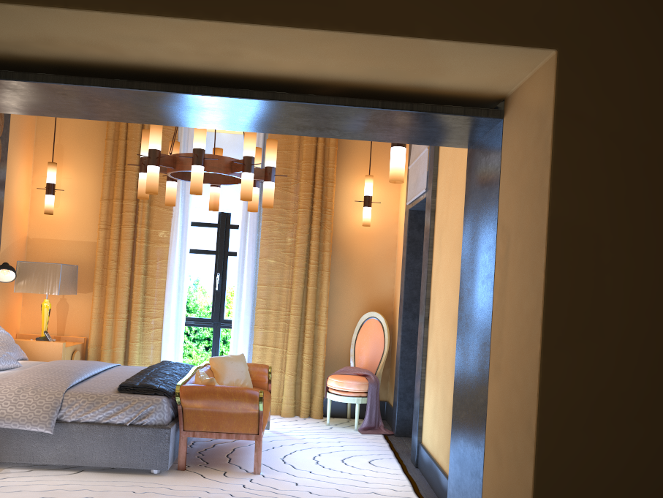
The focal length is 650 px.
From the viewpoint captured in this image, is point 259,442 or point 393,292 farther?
point 393,292

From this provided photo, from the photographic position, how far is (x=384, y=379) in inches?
272

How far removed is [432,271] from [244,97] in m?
2.76

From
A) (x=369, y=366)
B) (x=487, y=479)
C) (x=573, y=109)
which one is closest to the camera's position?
(x=573, y=109)

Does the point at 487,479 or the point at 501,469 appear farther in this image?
the point at 487,479

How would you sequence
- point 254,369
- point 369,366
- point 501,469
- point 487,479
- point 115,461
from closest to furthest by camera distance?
point 501,469 → point 487,479 → point 115,461 → point 254,369 → point 369,366

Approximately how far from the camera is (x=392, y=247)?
7.00 meters

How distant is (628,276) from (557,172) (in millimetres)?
423

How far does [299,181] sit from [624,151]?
15.9ft

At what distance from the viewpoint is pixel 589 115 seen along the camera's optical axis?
2.22 metres

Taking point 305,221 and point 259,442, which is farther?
point 305,221

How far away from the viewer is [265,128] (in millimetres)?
3194

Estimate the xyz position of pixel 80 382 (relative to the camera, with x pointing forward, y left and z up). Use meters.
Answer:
(4.79, 1.87, -0.99)

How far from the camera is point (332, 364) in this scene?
6886 millimetres

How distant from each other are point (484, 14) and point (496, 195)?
0.82 m

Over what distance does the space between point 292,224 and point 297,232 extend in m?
0.13

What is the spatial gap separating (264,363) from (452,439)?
147 inches

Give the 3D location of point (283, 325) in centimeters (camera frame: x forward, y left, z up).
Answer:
(675, 50, -79)

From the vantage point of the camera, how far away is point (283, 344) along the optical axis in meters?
6.73

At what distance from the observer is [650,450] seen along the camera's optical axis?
215cm

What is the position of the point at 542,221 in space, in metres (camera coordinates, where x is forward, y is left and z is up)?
(2.24, -0.72, 0.10)

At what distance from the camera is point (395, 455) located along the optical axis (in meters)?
5.33

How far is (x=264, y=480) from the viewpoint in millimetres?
4383
